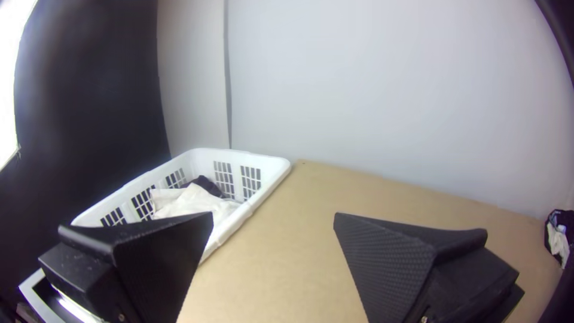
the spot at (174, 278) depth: 0.066 metres
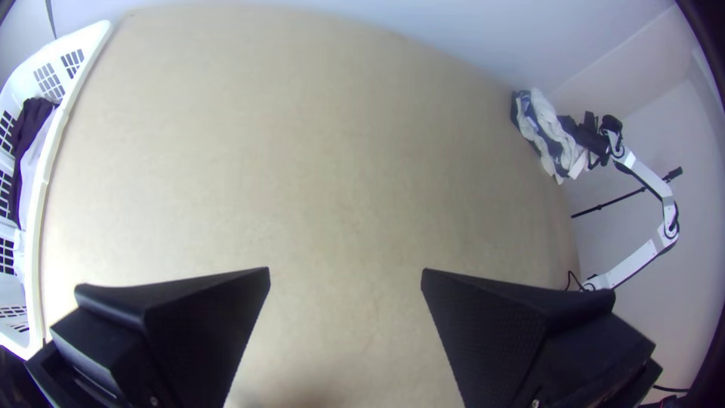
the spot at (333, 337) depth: 0.257 metres
